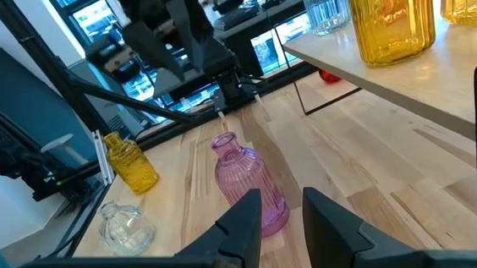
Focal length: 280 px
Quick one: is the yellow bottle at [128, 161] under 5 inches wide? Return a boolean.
True
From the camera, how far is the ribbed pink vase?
11.4 inches
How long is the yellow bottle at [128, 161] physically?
5.1 inches
